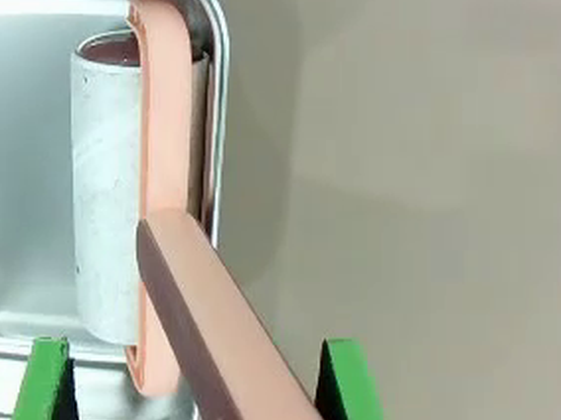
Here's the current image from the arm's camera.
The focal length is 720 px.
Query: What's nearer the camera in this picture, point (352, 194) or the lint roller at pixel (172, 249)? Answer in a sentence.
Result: That would be the lint roller at pixel (172, 249).
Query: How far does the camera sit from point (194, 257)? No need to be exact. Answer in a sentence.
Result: I'd say 0.18 meters.
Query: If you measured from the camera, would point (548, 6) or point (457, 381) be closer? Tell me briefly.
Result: Should be point (548, 6).
